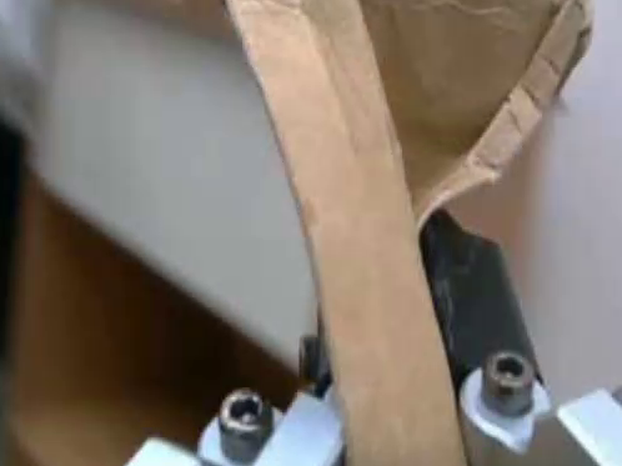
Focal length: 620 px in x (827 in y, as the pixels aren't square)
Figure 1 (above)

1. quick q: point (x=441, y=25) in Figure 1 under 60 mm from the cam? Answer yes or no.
No.
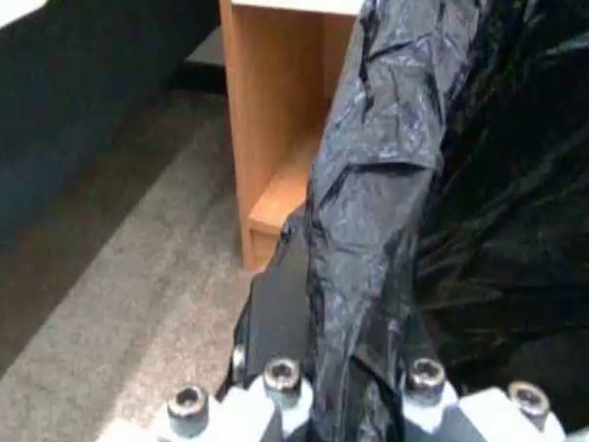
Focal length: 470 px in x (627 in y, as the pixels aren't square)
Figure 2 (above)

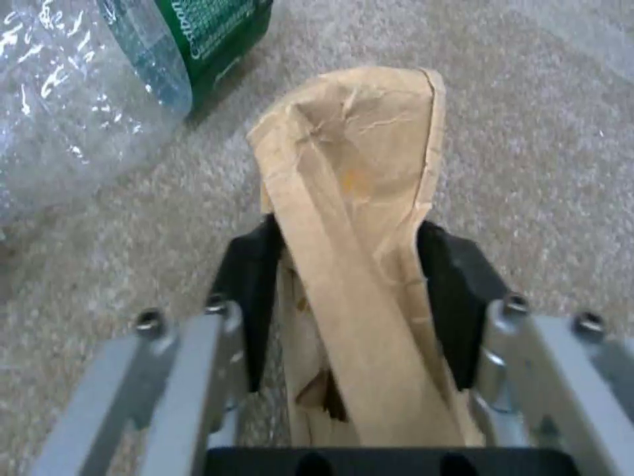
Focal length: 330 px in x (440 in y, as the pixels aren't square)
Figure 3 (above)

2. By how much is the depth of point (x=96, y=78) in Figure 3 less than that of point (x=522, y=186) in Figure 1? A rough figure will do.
551 mm.
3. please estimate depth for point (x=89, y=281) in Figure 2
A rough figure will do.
Approximately 663 mm.
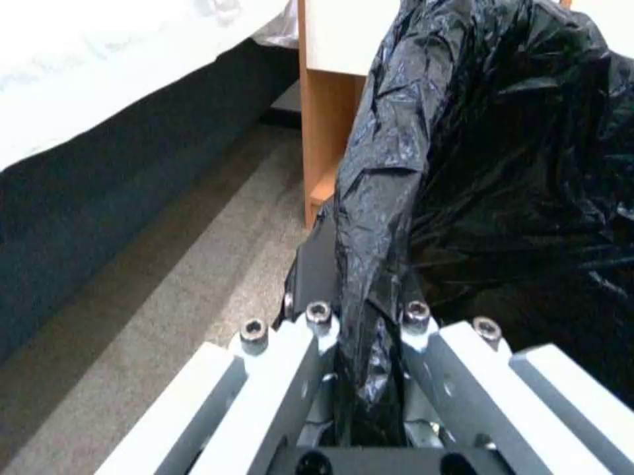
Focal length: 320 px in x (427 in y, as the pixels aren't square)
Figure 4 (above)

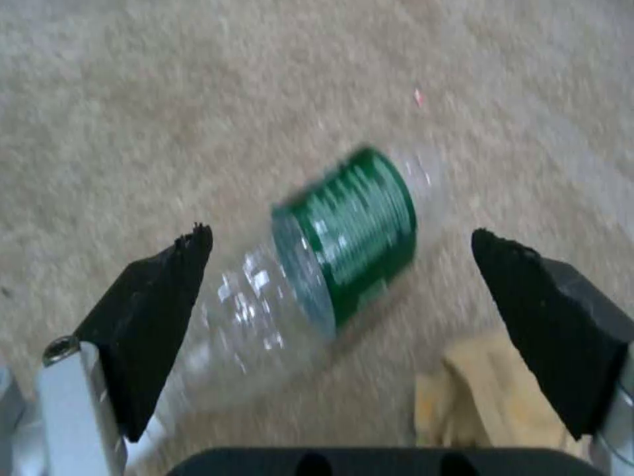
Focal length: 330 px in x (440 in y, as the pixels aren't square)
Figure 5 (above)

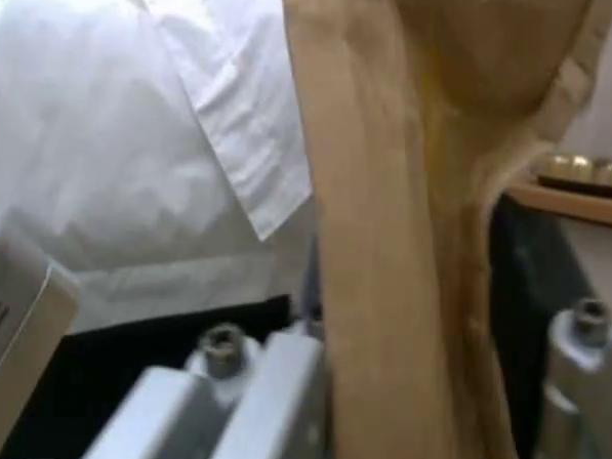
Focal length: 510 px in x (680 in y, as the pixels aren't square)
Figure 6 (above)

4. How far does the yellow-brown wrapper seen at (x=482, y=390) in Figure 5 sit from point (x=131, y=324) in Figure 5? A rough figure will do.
Approximately 175 mm.
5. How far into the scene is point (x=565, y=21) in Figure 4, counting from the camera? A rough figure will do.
Approximately 150 mm.
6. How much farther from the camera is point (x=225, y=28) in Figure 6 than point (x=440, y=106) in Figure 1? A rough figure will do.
325 mm.
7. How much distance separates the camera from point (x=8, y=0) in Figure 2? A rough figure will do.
Approximately 323 mm.
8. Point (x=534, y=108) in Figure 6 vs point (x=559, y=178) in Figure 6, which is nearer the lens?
Point (x=534, y=108) in Figure 6.
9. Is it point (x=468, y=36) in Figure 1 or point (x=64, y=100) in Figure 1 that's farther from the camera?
Point (x=64, y=100) in Figure 1.
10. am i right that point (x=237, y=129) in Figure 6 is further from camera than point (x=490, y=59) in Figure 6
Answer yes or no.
Yes.
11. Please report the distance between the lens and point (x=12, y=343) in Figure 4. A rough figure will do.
Approximately 326 mm.
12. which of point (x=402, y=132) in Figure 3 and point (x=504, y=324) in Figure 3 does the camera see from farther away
Point (x=402, y=132) in Figure 3.
